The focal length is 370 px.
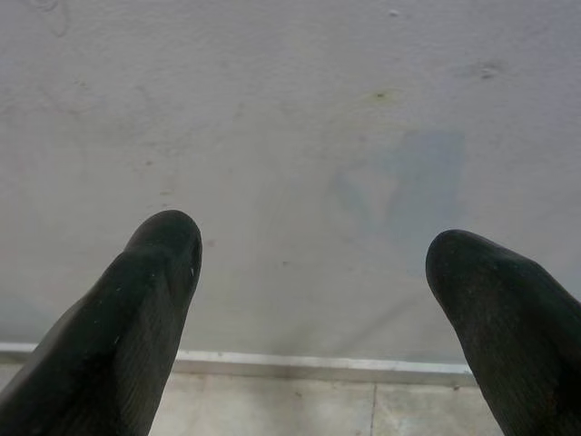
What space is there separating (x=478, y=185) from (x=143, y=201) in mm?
339

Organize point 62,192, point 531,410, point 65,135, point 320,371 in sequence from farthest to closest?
point 320,371
point 62,192
point 65,135
point 531,410

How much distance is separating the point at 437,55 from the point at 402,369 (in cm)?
66.3

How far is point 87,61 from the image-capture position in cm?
27.0

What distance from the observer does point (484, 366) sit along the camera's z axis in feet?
0.254

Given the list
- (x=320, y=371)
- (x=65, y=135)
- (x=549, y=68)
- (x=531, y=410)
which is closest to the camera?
(x=531, y=410)

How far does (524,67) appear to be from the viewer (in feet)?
0.850

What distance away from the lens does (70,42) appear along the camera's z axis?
0.260 meters

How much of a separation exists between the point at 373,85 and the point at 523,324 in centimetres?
24.2

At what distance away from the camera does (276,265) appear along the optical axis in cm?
47.0

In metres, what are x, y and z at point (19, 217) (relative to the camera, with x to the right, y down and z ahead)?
(-0.313, -0.005, 0.416)

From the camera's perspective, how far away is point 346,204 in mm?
378

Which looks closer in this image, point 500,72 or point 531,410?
point 531,410

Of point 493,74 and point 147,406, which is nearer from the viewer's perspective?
point 147,406

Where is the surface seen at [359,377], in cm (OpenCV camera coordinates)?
(14.3, 33.9, 79.9)

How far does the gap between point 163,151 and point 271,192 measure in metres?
0.109

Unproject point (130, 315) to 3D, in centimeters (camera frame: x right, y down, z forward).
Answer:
(-2.7, 1.6, 6.2)

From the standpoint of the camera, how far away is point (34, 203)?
1.302 feet

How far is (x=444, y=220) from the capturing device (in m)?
0.389

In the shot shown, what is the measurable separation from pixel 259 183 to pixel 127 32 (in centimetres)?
16.5

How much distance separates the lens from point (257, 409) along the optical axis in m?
0.770

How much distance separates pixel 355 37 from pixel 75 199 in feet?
1.067

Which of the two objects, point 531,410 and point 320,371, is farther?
point 320,371
